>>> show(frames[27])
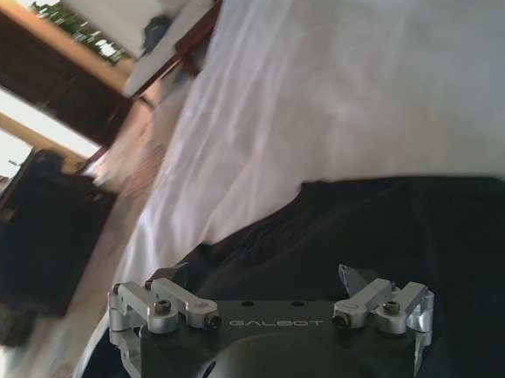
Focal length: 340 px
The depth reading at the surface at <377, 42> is 0.42m.
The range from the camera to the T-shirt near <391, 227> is 0.27m.
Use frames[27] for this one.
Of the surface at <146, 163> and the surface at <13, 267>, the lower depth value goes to the surface at <13, 267>.
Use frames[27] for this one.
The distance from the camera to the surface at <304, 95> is 0.47m.
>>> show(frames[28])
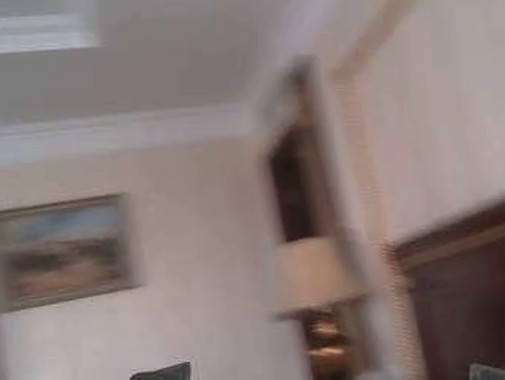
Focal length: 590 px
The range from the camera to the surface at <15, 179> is 3.61m.
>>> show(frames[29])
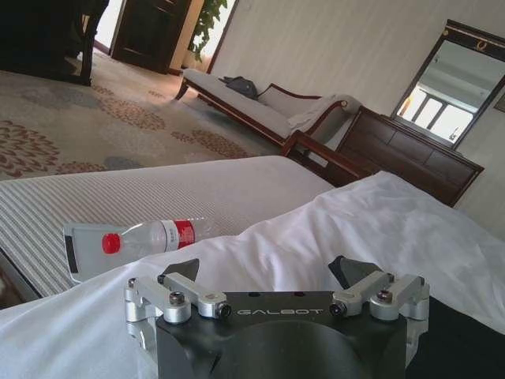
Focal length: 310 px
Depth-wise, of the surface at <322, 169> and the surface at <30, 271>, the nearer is the surface at <30, 271>.
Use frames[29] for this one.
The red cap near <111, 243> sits 0.47m from the camera.
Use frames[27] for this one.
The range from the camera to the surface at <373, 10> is 0.46m.
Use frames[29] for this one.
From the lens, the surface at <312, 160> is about 3.51m away.
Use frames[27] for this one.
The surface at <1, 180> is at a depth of 3.02m.
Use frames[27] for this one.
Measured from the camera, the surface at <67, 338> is 2.34m away.
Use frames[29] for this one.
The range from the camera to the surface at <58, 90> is 2.20m.
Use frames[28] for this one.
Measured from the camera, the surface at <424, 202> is 1.97m away.
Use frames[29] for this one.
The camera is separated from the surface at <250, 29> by 3.73m.
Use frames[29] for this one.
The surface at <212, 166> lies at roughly 1.05m from the camera.
